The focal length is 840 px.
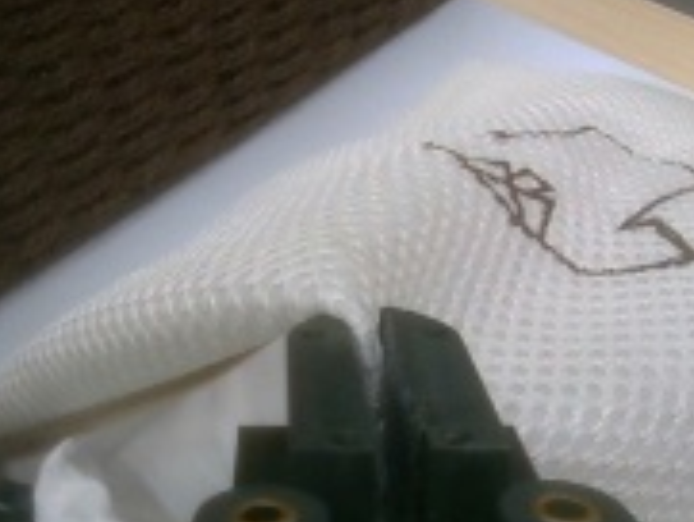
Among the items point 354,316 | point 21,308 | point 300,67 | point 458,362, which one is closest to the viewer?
point 458,362

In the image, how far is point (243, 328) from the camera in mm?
128

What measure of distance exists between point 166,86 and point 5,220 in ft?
0.254

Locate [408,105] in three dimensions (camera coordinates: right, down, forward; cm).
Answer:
(2.7, -6.9, 38.3)

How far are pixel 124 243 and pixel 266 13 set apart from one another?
0.352ft

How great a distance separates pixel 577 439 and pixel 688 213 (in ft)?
0.277

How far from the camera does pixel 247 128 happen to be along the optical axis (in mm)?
358

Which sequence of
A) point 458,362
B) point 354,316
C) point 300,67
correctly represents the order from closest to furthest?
point 458,362 → point 354,316 → point 300,67

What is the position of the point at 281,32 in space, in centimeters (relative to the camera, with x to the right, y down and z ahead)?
(-2.7, -9.3, 34.9)

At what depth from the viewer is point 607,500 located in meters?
0.072

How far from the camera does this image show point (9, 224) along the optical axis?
0.920 feet

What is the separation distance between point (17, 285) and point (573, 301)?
218 millimetres

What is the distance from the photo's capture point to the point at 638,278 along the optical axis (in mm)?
161

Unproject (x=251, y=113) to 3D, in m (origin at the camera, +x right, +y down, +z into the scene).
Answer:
(-0.041, -0.062, 0.356)

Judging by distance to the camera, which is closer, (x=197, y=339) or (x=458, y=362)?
(x=458, y=362)

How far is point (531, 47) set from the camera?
0.417m

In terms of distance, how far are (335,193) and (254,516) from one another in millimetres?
108

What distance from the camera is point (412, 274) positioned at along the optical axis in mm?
153

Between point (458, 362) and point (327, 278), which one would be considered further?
point (327, 278)

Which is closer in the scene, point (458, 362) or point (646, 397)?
point (458, 362)

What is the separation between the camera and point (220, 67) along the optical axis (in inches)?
12.95

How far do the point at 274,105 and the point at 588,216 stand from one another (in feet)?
0.689

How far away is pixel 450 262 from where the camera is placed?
160mm
